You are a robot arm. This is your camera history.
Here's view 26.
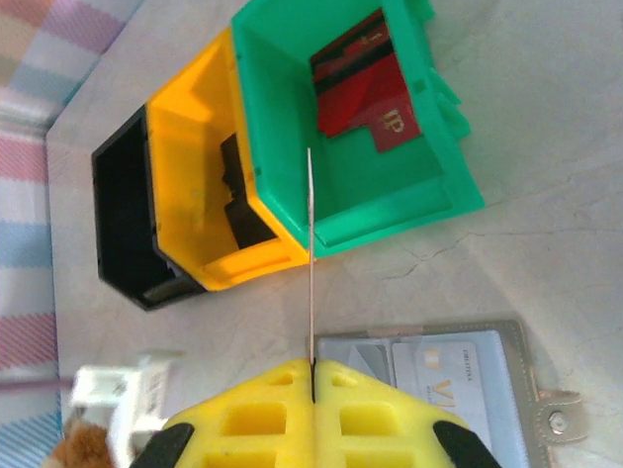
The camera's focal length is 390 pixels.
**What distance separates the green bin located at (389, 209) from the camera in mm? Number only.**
234

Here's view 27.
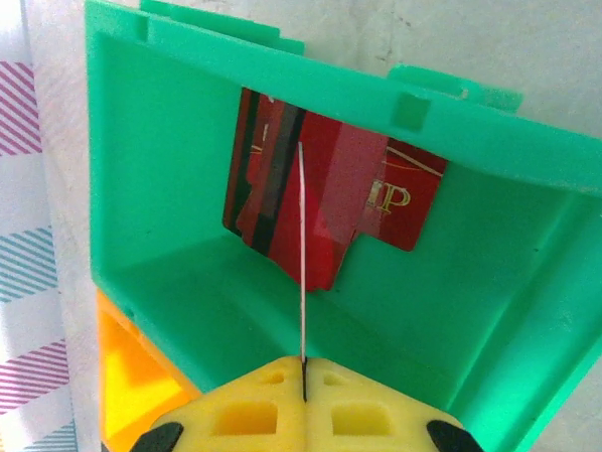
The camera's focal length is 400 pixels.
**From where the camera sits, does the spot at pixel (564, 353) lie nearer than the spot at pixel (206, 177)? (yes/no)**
yes

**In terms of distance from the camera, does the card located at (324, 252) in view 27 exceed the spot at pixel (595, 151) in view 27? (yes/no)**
yes

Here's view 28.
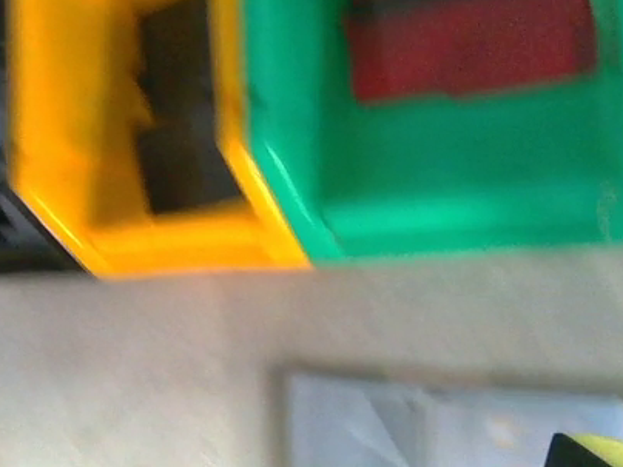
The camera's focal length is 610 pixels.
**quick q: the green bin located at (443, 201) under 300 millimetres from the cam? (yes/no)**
yes

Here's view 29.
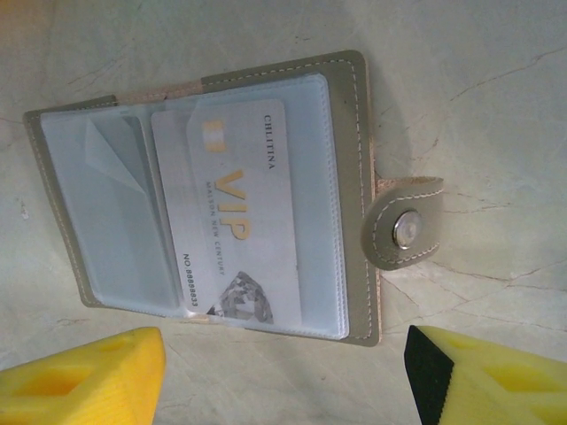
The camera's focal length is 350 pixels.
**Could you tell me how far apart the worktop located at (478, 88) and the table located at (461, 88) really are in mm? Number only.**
5

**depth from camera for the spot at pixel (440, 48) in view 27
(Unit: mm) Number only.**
141

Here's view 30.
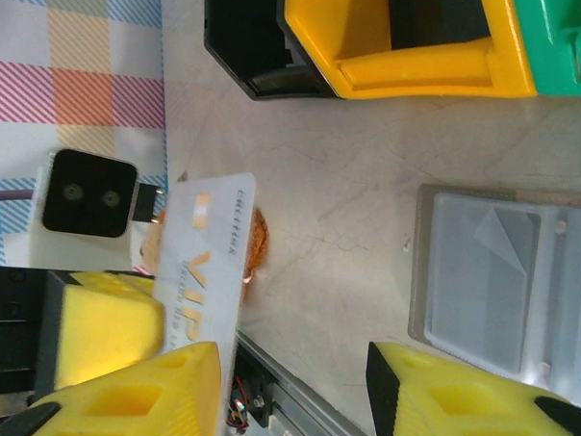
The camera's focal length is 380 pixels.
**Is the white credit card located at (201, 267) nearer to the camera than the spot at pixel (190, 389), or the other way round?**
spot at pixel (190, 389)

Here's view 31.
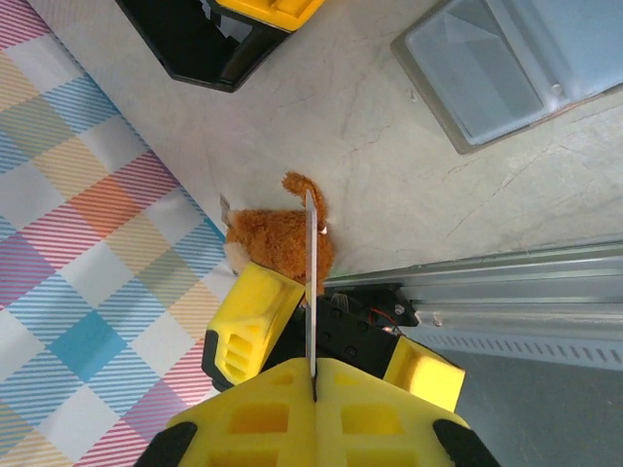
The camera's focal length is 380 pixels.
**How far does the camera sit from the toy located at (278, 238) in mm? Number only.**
469

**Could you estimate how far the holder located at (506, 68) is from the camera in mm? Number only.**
242

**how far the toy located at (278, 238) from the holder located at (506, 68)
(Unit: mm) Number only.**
301

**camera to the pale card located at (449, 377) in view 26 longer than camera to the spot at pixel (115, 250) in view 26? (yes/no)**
no

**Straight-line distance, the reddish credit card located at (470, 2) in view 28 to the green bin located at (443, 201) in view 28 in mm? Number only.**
88

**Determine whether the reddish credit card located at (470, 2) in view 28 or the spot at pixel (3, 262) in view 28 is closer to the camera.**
reddish credit card located at (470, 2) in view 28

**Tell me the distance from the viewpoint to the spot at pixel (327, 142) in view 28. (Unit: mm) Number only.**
244

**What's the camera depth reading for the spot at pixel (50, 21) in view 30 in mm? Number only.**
578

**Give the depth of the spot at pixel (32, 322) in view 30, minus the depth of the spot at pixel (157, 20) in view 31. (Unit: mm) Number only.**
-188

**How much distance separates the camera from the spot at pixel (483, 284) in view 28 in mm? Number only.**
253

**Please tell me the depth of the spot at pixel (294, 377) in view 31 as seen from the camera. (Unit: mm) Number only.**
80

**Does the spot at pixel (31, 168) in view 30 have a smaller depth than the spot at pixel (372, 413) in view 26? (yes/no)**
no

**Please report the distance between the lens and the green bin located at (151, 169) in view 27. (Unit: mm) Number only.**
167

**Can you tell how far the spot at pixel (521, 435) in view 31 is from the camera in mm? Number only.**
509

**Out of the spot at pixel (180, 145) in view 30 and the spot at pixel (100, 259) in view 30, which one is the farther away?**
spot at pixel (180, 145) in view 30

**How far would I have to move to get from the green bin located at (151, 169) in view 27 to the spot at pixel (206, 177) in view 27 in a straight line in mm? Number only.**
30

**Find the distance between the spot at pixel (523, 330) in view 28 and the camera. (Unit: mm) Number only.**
246

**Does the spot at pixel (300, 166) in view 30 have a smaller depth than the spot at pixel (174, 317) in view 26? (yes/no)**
yes

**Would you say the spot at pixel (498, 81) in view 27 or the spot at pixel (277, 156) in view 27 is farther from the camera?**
spot at pixel (277, 156) in view 27

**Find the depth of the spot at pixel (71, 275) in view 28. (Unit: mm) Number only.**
349

